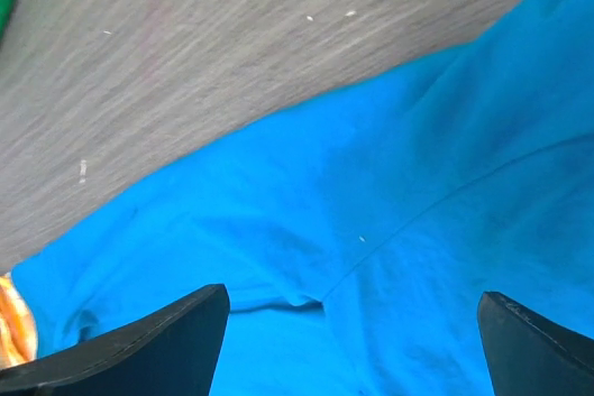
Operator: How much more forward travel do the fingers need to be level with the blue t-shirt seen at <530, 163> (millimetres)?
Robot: Around 49 mm to go.
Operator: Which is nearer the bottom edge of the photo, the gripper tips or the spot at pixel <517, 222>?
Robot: The gripper tips are closer to the bottom edge than the spot at pixel <517, 222>.
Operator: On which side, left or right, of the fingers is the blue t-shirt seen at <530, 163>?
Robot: For the blue t-shirt seen at <530, 163>, it's right.
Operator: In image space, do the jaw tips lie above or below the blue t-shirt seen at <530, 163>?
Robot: The jaw tips appear below the blue t-shirt seen at <530, 163> in the frame.
